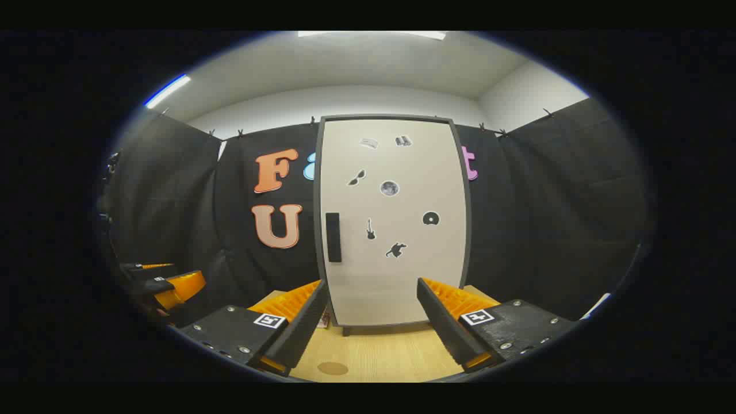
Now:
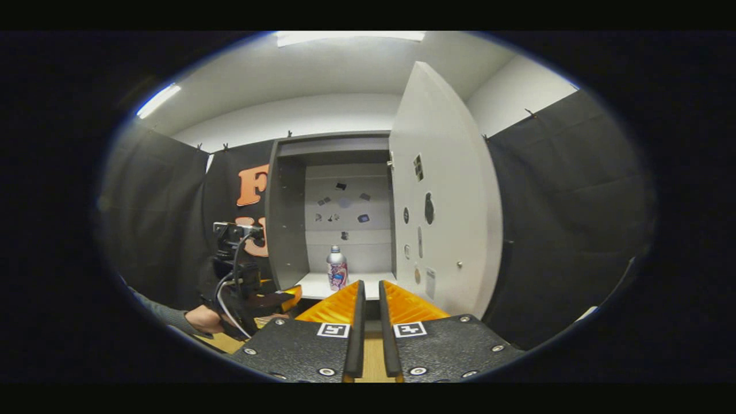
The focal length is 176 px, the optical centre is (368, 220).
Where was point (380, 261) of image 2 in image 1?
hidden
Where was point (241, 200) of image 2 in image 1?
[259, 187]
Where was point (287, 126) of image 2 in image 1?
[307, 114]
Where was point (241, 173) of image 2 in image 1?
[259, 159]
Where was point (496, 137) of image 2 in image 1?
[515, 132]
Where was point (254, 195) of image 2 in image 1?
[274, 181]
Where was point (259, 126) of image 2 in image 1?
[275, 113]
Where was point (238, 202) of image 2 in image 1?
[255, 189]
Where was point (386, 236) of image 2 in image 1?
hidden
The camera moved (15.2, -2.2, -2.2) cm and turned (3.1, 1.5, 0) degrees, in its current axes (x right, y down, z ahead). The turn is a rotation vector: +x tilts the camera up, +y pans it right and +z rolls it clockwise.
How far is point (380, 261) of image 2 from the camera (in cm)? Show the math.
Match in image 1: hidden, so can't triangulate
Depth ≈ 83.3 cm
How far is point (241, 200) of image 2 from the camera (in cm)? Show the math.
Match in image 1: (259, 187)
Lens distortion: too large to triangulate
Depth ≈ 86.3 cm
